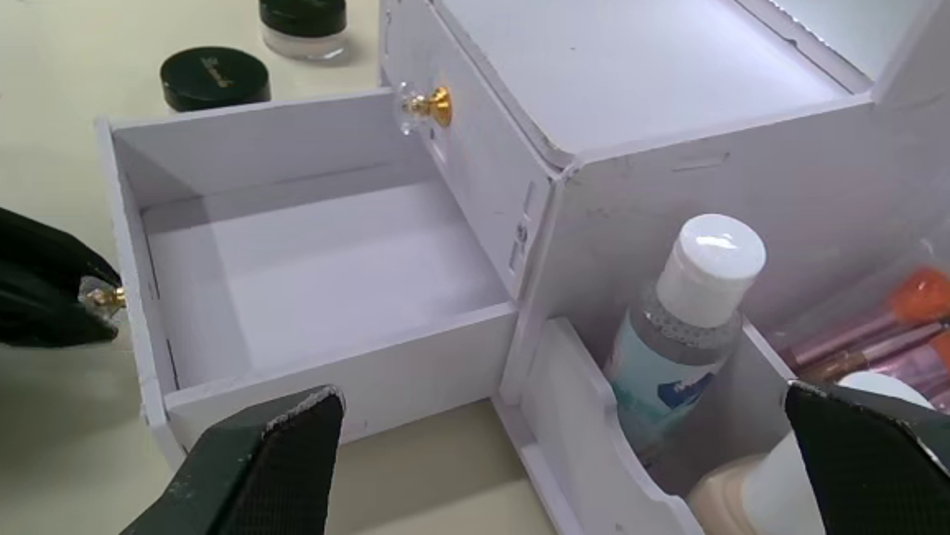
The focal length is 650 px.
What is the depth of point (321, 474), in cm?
8.9
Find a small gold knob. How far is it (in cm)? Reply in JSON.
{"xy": [435, 104], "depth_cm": 22.4}
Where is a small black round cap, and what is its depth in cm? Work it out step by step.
Position in the image: (300, 9)
Opposite edges: (260, 9), (344, 9)
Size in pixels = 344 - 260 = 84 px
Actual size ≈ 5.0 cm
Depth = focal length × actual size / size in pixels = 650 × 5.0 / 84 = 38.7 cm
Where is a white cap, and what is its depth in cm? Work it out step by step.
Position in the image: (717, 259)
Opposite edges: (685, 322), (735, 220)
Size in pixels = √((735 - 685)² + (322 - 220)²) = 114 px
Actual size ≈ 2.9 cm
Depth = focal length × actual size / size in pixels = 650 × 2.9 / 114 = 16.5 cm
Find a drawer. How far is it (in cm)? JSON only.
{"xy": [300, 252], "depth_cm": 27.6}
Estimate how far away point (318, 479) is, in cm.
8.7
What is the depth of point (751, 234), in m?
0.166
